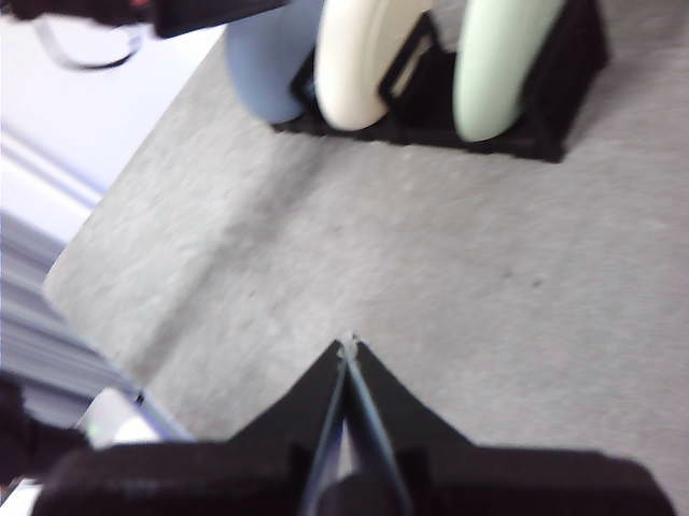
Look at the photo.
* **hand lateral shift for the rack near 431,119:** Right 82 mm
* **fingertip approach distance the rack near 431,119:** 404 mm
